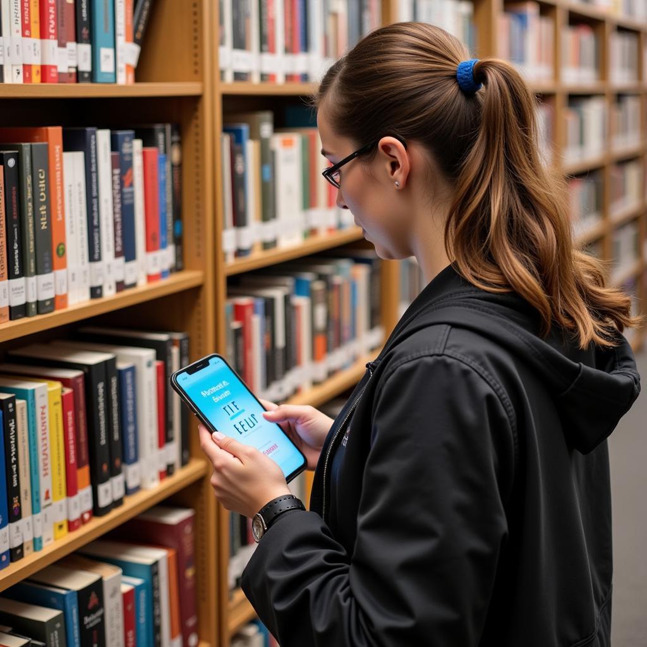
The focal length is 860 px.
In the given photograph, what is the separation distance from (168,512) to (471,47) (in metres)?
2.03

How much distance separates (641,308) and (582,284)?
4810 millimetres

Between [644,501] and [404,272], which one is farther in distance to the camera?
[644,501]

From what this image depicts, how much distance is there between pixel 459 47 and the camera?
1.11m

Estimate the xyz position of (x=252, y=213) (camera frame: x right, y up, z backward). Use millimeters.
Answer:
(-160, 248, -1948)

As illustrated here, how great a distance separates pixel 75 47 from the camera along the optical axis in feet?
4.72

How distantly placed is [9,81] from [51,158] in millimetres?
131

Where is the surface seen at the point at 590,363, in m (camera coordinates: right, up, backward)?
(0.33, -0.05, -1.07)

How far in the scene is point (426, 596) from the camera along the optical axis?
833mm

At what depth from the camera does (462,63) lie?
1042 mm

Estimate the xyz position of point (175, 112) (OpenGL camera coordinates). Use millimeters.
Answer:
(-294, 422, -1726)

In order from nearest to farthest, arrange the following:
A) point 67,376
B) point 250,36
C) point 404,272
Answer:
point 67,376 → point 250,36 → point 404,272

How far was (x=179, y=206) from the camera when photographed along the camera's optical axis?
1.74 meters

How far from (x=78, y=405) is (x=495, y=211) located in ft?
2.77

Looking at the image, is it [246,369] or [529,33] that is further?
[529,33]

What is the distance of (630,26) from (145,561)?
4812 mm

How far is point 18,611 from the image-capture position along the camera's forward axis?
1.46 metres

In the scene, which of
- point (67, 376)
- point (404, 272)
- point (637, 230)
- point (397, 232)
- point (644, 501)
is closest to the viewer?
point (397, 232)

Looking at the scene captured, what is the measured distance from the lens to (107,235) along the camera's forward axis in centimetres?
153

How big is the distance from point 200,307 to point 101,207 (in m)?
0.34

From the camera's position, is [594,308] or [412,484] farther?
[594,308]

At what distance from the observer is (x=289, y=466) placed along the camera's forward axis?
1.34 meters

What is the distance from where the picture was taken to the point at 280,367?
209 centimetres
